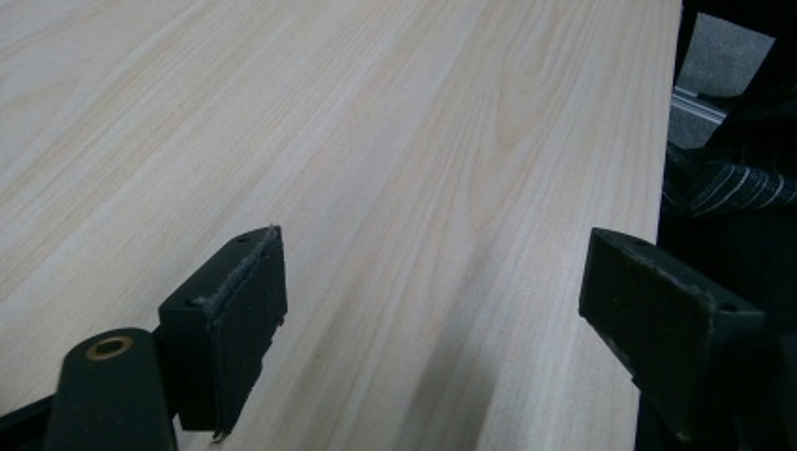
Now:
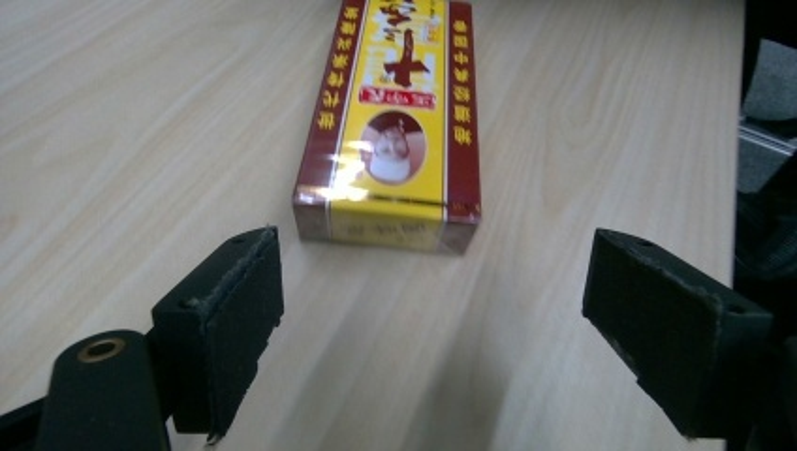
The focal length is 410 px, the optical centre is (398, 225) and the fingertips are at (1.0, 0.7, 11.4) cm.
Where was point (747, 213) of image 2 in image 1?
[683, 165]
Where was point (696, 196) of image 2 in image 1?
[633, 137]
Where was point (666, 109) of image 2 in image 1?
[610, 61]
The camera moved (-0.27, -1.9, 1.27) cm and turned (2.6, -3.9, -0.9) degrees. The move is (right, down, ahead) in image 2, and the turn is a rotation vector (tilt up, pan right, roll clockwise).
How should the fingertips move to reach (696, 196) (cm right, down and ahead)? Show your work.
Match in image 1: (633, 137)
Lens distortion: small
Without the rotation = (633, 137) rotated by (-2.6, 3.9, 0.9) degrees = (671, 157)
Parallax in y = 157 - 196 = -39 px
Pixels from centre = 157 - 225 = -68 px
Depth = (focal length * move down - pixels from centre * move ahead) / parallax = (410 * (-1.9) - (-68) * 1.27) / (-39) = (-779 - (-86.36)) / (-39) = -692.64 / (-39) = 17.8 cm
Right of the camera ≈ 13.1 cm
Down from the camera ≈ -1.3 cm
From the fingertips = (right, down, depth) - fingertips = (13.1, -1.3, 17.8) - (1.0, 0.7, 11.4) = (12.1, -2.0, 6.4) cm
Between the fingers? no
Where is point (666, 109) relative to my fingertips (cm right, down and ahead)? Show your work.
Match in image 1: (610, 61)
Lens distortion: small
Without the rotation = (610, 61) rotated by (-2.6, 3.9, 0.9) degrees = (645, 80)
Parallax in y = 80 - 109 = -29 px
Pixels from centre = 80 - 225 = -145 px
Depth = (focal length * move down - pixels from centre * move ahead) / parallax = (410 * (-1.9) - (-145) * 1.27) / (-29) = (-779 - (-184.15)) / (-29) = -594.85 / (-29) = 20.5 cm
Right of the camera ≈ 13.6 cm
Down from the camera ≈ -5.9 cm
From the fingertips = (right, down, depth) - fingertips = (13.6, -5.9, 20.5) - (1.0, 0.7, 11.4) = (12.6, -6.6, 9.1) cm
Between the fingers? no
